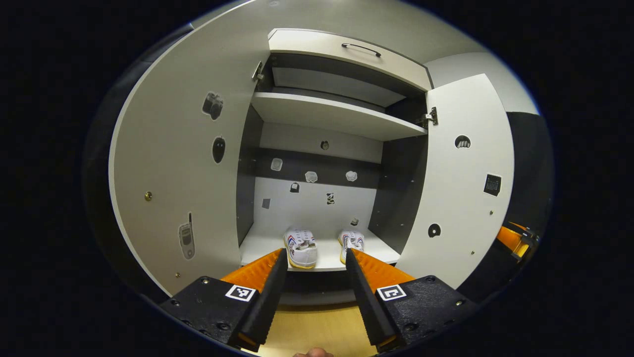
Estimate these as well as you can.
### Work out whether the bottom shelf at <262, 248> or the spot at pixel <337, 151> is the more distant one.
spot at pixel <337, 151>

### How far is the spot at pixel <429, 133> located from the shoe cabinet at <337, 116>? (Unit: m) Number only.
0.27

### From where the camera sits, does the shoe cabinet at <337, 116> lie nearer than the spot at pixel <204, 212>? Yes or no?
no

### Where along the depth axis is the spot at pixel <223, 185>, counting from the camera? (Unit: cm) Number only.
22

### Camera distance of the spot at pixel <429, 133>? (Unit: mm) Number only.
345

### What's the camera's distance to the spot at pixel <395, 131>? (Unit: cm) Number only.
42

